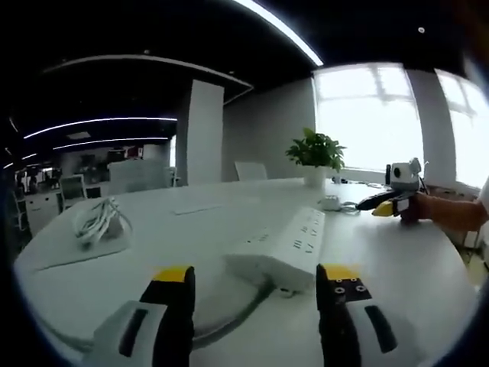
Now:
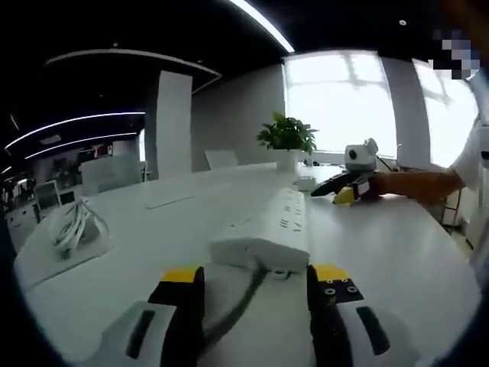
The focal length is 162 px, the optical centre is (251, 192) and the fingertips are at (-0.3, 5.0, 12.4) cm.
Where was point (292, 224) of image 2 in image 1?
[305, 245]
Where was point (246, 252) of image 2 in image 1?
[256, 269]
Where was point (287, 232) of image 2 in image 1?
[299, 252]
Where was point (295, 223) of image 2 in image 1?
[308, 244]
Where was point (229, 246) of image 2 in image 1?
[241, 261]
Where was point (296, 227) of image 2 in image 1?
[309, 248]
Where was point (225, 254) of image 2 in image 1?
[237, 269]
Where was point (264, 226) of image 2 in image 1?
[278, 245]
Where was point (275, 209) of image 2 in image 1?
[292, 229]
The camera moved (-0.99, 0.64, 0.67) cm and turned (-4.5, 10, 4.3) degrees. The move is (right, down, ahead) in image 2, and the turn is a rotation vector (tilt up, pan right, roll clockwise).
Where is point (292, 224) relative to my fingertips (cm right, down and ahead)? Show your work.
In image 1: (305, 245)
Lens distortion: too large to triangulate
Estimated depth ≈ 15.8 cm
Right of the camera ≈ 4.2 cm
Down from the camera ≈ 3.3 cm
Offset = (right, down, depth) − fingertips = (4.2, 3.3, 15.8) − (-0.3, 5.0, 12.4) = (4.5, -1.7, 3.4) cm
Would closing now pinch that exact spot? no
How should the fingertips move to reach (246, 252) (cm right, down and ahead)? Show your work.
In image 1: (256, 269)
Lens distortion: too large to triangulate
Estimated depth ≈ 13.0 cm
Right of the camera ≈ -0.4 cm
Down from the camera ≈ 5.1 cm
Offset = (right, down, depth) − fingertips = (-0.4, 5.1, 13.0) − (-0.3, 5.0, 12.4) = (-0.1, 0.1, 0.6) cm
Would closing now pinch that exact spot? maybe
